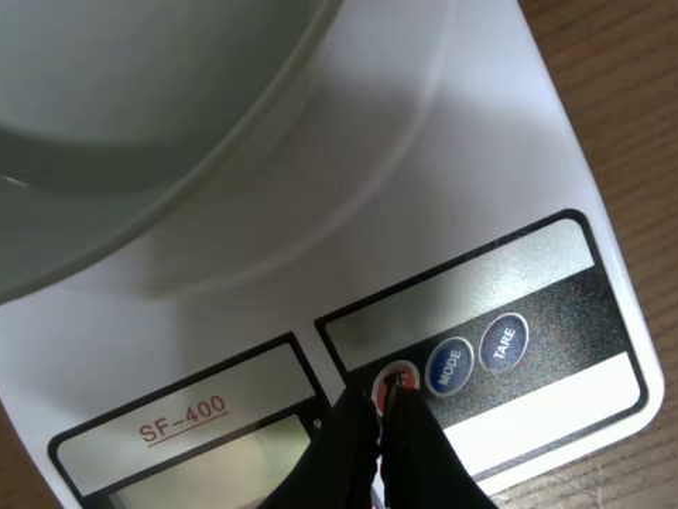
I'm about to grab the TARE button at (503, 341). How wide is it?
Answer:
0.011 m
